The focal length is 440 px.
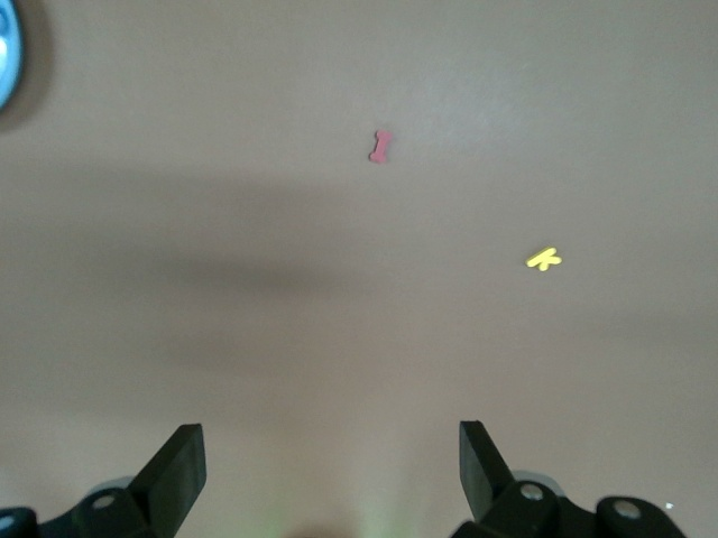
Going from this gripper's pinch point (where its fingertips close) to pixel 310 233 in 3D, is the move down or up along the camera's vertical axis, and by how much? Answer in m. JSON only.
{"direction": "up", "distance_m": 0.100}

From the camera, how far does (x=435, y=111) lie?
1.433 ft

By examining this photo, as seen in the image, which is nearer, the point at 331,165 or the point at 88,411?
the point at 331,165

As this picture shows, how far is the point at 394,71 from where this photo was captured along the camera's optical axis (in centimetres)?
42.5

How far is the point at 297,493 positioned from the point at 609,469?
417 millimetres

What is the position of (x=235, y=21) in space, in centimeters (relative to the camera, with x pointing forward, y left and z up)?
(41.1, 12.1, 23.8)

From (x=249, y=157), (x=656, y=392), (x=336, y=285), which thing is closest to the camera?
(x=249, y=157)

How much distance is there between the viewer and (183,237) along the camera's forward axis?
1.563 feet

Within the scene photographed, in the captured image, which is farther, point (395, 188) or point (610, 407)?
point (610, 407)

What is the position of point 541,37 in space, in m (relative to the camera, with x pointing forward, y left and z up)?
(0.415, -0.173, 0.225)

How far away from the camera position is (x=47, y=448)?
0.56m

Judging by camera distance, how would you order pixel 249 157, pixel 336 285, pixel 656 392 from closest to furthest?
pixel 249 157
pixel 336 285
pixel 656 392

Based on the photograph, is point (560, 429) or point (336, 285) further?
point (560, 429)

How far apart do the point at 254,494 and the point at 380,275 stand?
355 millimetres

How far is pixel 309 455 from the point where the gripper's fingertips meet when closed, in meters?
0.44

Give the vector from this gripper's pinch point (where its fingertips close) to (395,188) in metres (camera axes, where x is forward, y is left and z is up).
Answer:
(0.297, -0.047, 0.147)

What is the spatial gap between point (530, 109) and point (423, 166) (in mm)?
120

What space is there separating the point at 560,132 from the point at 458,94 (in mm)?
113

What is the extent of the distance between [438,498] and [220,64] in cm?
58.9

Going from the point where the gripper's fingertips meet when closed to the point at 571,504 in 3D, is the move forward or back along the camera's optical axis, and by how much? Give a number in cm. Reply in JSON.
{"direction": "back", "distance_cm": 5.6}

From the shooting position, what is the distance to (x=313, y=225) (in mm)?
473

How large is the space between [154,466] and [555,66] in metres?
0.47

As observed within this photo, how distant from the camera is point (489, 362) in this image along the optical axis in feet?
1.72

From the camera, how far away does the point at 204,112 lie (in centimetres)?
43.6

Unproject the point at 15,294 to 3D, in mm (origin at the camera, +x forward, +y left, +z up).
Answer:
(496, 400, -27)

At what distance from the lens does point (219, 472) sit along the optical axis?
1.879ft

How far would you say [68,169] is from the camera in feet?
1.49
